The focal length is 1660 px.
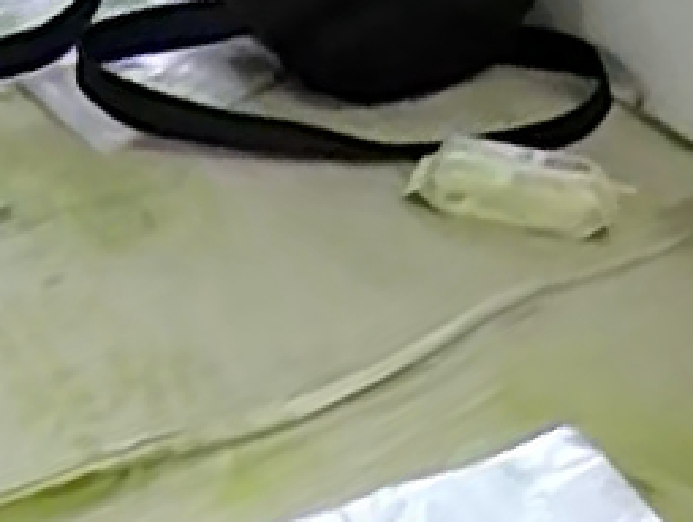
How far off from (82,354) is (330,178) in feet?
0.577

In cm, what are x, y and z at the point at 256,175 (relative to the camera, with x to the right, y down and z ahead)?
(-4.3, -4.1, 79.5)

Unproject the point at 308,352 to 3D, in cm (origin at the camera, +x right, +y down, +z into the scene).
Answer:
(-1.6, 3.7, 67.6)

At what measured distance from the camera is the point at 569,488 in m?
0.617

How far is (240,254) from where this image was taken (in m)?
0.736

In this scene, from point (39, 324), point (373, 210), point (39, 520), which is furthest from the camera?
point (373, 210)

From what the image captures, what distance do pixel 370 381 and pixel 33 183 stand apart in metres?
0.206

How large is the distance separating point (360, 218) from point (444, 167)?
0.058 m

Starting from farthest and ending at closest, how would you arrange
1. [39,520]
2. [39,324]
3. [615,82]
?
[615,82] > [39,324] > [39,520]

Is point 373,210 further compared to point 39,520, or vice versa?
point 373,210

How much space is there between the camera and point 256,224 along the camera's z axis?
0.756 meters

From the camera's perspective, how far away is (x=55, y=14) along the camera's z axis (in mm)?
845

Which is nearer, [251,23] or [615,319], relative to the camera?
[615,319]

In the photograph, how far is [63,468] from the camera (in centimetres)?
61.8

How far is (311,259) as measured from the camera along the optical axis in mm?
730

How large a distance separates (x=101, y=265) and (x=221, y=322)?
0.069 metres

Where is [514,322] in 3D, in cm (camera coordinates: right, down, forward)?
(7.2, 2.6, 71.8)

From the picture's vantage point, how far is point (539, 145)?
0.809 meters

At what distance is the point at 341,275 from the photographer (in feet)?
2.365

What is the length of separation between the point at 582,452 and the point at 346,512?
99 millimetres

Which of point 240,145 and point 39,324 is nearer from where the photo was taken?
point 39,324

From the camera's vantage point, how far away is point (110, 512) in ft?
1.975

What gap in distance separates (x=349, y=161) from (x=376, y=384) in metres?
0.174
